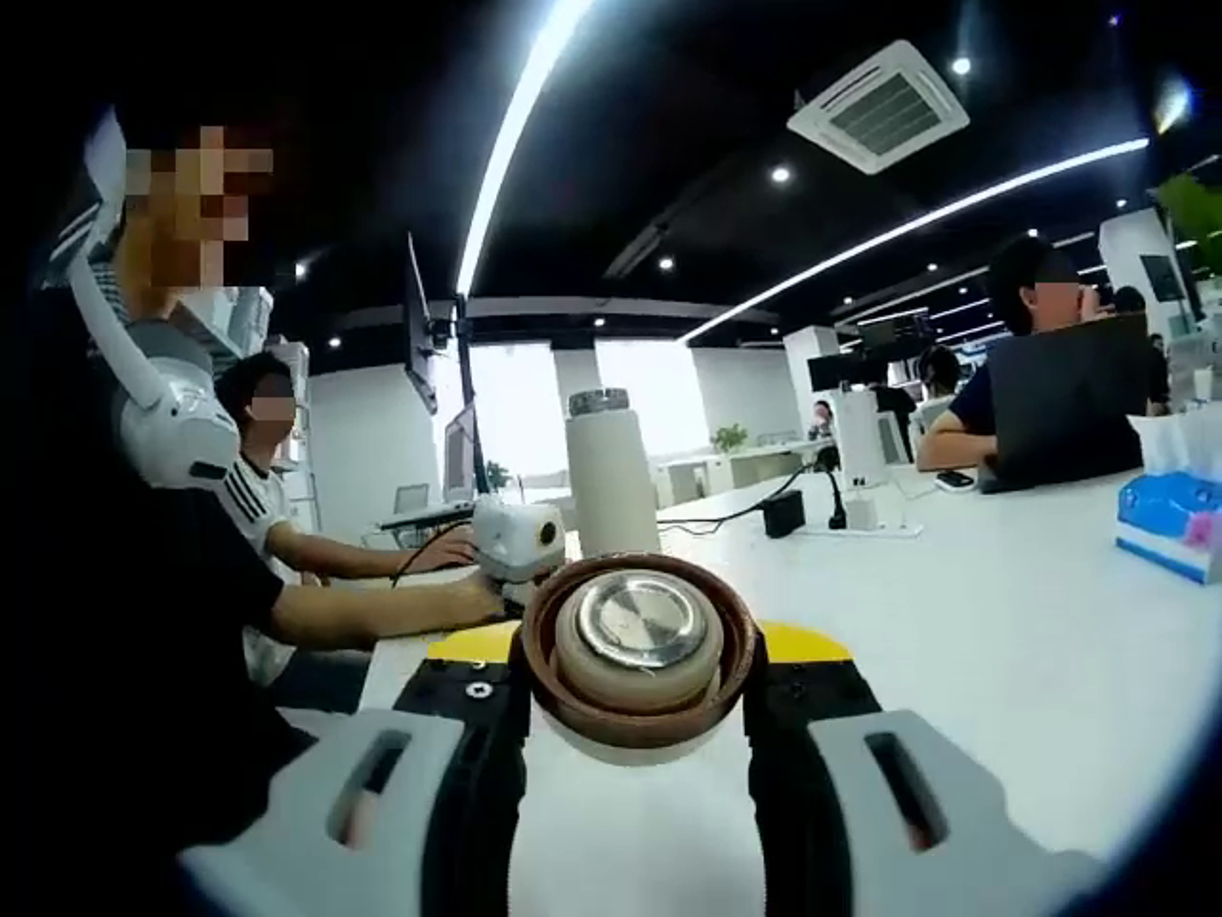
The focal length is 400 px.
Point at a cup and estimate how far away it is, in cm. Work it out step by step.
Position in the image: (611, 478)
Opposite edges: (569, 474), (650, 467)
Size in the image = √((650 - 569)² + (474 - 467)²) = 81 px
Real size ≈ 6.5 cm
Distance = focal length × real size / size in the image = 400 × 6.5 / 81 = 32.1 cm
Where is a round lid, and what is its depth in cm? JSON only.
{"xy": [640, 650], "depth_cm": 8.5}
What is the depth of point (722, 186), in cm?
274.2
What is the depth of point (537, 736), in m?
0.188
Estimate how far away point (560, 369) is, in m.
5.086
